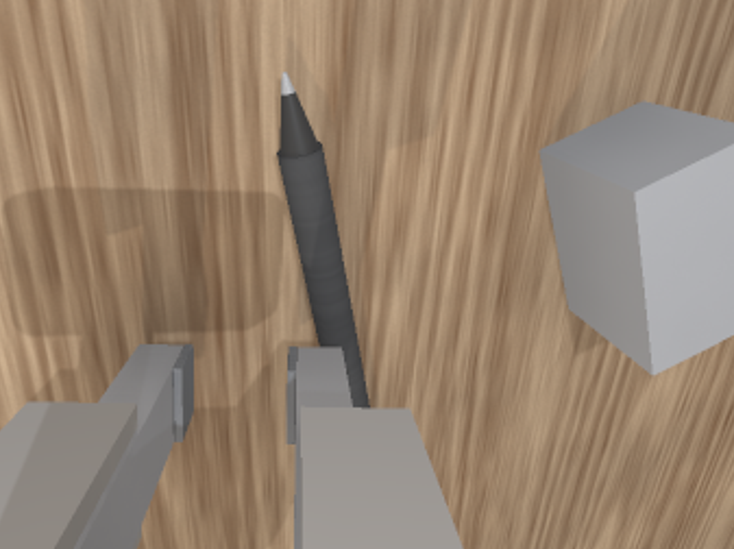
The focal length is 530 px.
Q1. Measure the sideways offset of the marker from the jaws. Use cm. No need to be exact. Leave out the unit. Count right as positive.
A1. 2

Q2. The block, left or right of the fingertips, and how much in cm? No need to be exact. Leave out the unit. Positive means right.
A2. 11

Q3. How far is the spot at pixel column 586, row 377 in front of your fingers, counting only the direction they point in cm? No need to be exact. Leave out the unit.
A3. 5

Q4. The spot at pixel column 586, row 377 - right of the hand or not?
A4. yes

